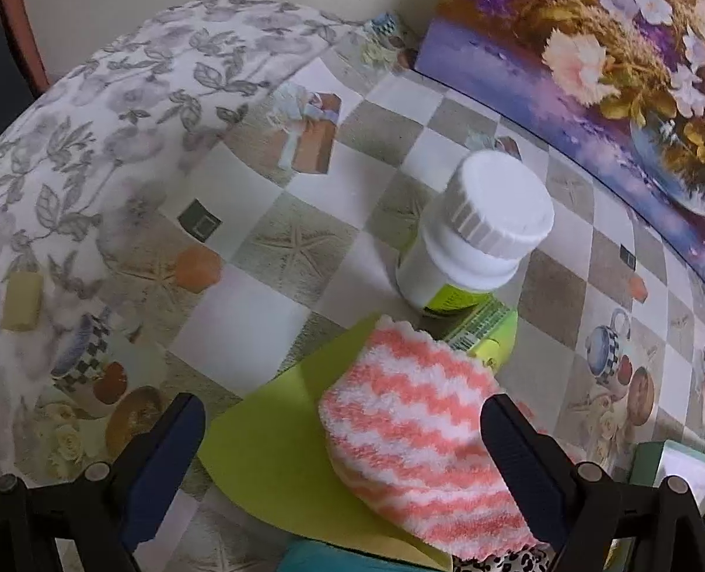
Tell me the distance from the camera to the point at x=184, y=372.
It's 18.5 cm away.
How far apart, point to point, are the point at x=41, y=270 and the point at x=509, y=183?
It comes to 30.6 cm.
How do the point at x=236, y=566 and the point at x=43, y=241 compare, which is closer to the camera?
That's the point at x=236, y=566.
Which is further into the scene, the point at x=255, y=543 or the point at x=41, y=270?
It's the point at x=41, y=270.
